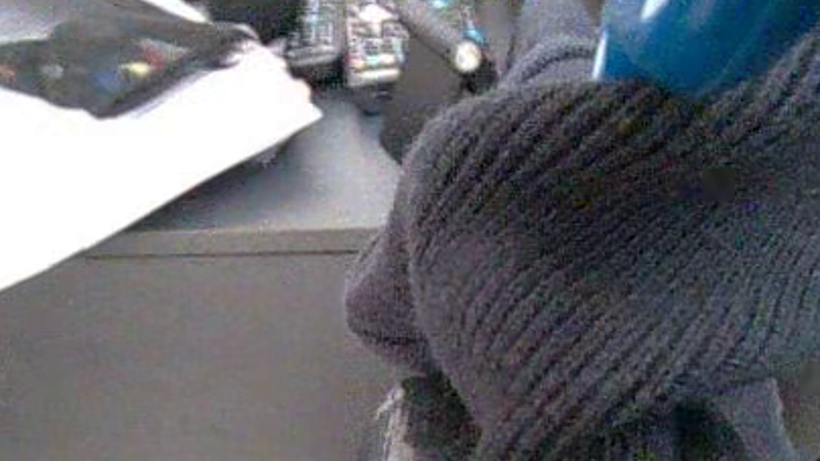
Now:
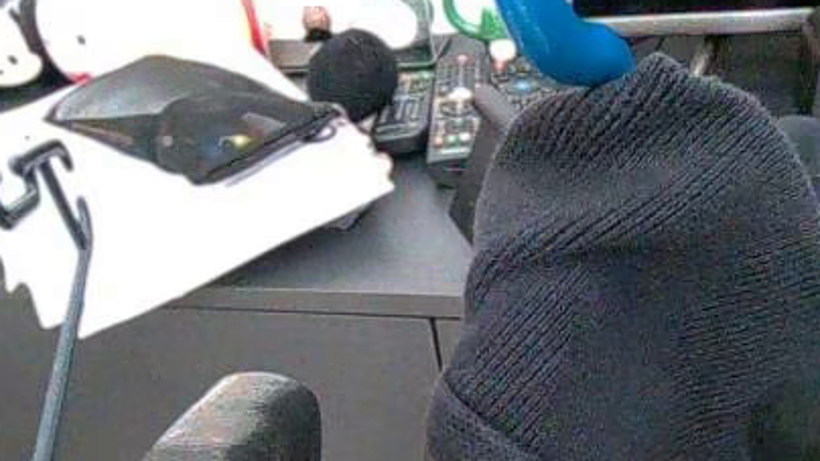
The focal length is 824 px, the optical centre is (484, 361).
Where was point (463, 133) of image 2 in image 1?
[385, 54]
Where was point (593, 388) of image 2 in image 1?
moved
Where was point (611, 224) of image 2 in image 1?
moved
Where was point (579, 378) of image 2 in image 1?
moved
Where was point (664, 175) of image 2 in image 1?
moved
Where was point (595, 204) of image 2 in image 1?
moved
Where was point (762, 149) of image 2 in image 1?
moved
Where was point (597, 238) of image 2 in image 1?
moved
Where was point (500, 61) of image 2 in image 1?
out of view
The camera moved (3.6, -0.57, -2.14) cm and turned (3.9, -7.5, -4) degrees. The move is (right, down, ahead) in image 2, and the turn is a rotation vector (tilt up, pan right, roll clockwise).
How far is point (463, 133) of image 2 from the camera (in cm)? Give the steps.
Match in image 1: (385, 54)
Lens distortion: small
Corrected for the turn = (385, 54) rotated by (-3.9, 7.5, 4) degrees = (513, 116)
Disparity in x = 513 - 463 = 50 px
Pixels from centre = 513 - 484 = 29 px
Depth = (focal length · move right - pixels from centre · move ahead) / disparity = (824 · 3.6 - 29 · (-2.14)) / 50 = (2966.4 - (-62.06)) / 50 = 3028.46 / 50 = 60.6 cm
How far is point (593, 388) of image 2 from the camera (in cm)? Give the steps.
Match in image 1: it moved, so can't triangulate
Estimated depth ≈ 10.6 cm
